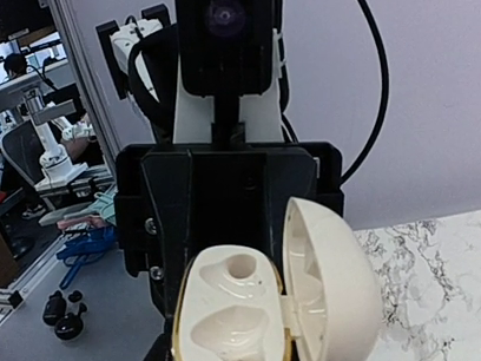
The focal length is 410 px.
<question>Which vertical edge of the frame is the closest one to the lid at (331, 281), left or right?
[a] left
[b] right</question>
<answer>b</answer>
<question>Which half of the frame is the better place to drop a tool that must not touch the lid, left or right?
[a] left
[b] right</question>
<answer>a</answer>
